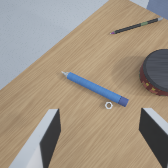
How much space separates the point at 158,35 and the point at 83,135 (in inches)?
10.65

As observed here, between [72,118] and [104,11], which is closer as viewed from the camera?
[72,118]

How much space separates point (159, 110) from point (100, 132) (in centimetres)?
11.5

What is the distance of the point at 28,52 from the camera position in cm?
121.6

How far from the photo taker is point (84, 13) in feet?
4.191

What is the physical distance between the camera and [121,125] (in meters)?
0.201

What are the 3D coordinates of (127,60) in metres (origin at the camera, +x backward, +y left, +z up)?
(-0.243, -0.095, 0.051)

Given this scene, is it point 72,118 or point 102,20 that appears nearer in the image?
point 72,118

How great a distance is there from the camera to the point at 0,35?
1373 millimetres

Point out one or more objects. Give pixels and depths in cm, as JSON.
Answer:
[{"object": "can", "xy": [166, 72], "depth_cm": 18.4}, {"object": "marker", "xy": [96, 88], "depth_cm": 21.7}, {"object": "pen", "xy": [137, 25], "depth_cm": 26.2}, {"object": "nut", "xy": [109, 103], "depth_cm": 21.2}]

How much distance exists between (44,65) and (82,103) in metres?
0.130

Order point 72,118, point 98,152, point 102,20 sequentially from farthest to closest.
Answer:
point 102,20 → point 72,118 → point 98,152

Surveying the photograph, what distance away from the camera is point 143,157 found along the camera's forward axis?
0.179m

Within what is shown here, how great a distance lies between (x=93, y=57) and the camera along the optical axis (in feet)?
0.855

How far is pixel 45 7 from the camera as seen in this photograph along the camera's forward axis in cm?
141.7

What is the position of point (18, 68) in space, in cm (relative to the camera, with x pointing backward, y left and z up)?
(-116.3, 62.4, 14.6)

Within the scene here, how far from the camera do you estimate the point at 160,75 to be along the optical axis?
18.4cm

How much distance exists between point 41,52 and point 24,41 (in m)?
0.262
